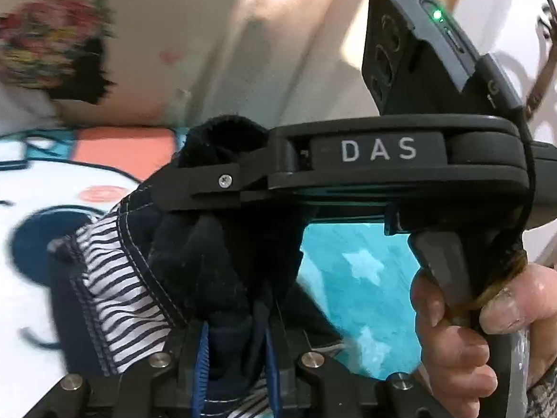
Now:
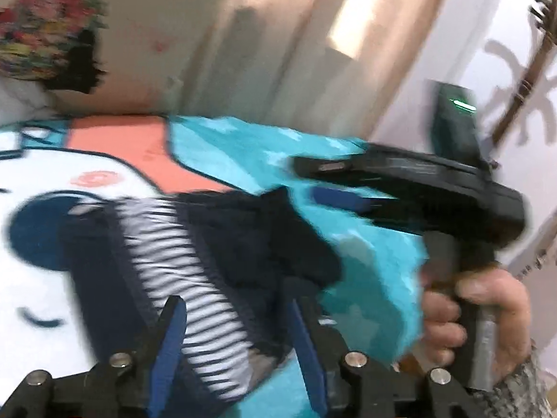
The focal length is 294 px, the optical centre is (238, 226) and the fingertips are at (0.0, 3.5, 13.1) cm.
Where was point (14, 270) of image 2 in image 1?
[16, 287]
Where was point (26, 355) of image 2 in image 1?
[28, 378]
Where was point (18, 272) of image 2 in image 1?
[20, 290]
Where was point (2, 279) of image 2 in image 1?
[2, 296]
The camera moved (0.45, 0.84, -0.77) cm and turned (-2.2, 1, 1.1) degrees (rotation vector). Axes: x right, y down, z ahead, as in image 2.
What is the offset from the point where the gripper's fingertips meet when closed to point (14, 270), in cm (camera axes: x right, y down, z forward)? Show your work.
In image 1: (16, 287)
Lens distortion: too large to triangulate
Depth by eye ≈ 16.8 cm
Right of the camera ≈ -16.4 cm
Down from the camera ≈ 3.2 cm
Offset = (right, down, depth) − fingertips = (-16.4, 3.2, 16.8) − (0.0, 3.5, 13.1) = (-16.4, -0.3, 3.7) cm
Is that point where the fingertips would close? no
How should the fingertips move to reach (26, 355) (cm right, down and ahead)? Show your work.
In image 1: (28, 378)
Lens distortion: too large to triangulate
Depth by eye ≈ 13.5 cm
Right of the camera ≈ -13.2 cm
Down from the camera ≈ 8.1 cm
Offset = (right, down, depth) − fingertips = (-13.2, 8.1, 13.5) − (0.0, 3.5, 13.1) = (-13.2, 4.6, 0.4) cm
Is that point where the fingertips would close? no
